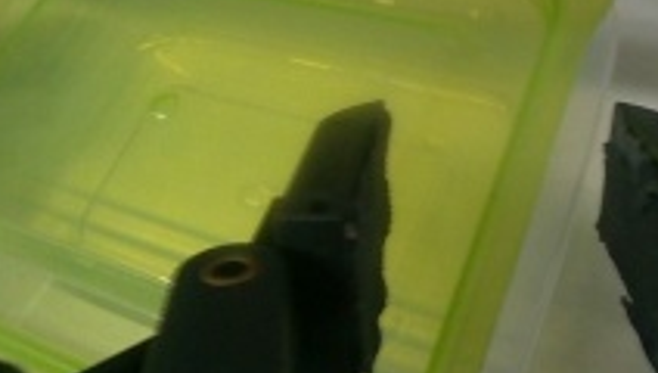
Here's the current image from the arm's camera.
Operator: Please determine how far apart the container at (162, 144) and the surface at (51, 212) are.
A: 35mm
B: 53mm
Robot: A
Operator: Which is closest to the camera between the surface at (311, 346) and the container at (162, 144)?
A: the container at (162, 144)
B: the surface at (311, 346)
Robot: B
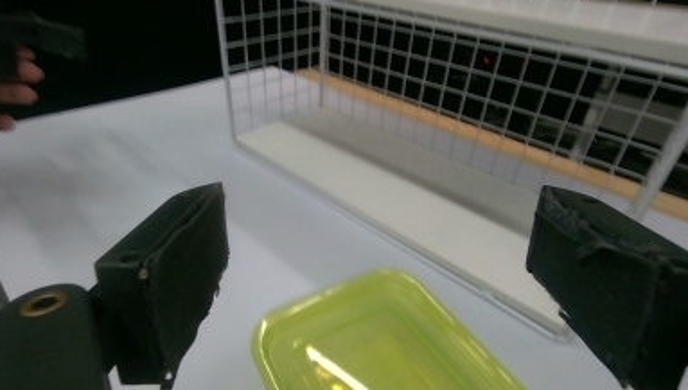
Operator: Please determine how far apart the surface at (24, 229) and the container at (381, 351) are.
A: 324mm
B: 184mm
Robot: A
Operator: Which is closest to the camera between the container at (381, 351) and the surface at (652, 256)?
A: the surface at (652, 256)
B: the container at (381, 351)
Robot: A
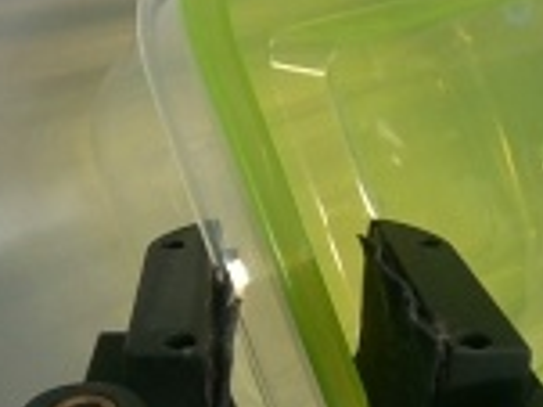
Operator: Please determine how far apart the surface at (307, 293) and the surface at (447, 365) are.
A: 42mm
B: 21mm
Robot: B
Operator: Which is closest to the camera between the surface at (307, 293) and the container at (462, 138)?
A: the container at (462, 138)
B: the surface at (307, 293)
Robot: B
